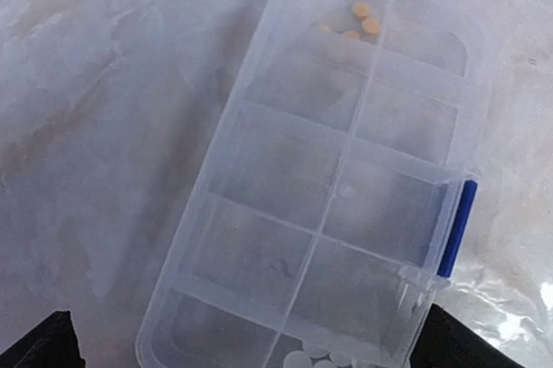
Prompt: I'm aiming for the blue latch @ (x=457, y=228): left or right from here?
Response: right

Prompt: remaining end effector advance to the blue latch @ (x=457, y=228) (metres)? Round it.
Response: 0.02 m

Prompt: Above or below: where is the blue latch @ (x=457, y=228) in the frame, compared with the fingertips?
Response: above

